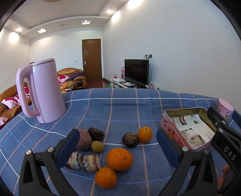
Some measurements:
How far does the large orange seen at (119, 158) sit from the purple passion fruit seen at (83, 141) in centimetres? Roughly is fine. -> About 8 cm.
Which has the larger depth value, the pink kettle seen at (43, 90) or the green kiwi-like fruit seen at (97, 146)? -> The pink kettle is the farther one.
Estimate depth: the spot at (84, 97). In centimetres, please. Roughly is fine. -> Its depth is about 35 cm.
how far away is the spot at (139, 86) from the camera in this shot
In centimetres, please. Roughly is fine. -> 164 cm from the camera.
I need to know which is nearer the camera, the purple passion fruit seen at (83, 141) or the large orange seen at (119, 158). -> The large orange is nearer the lens.
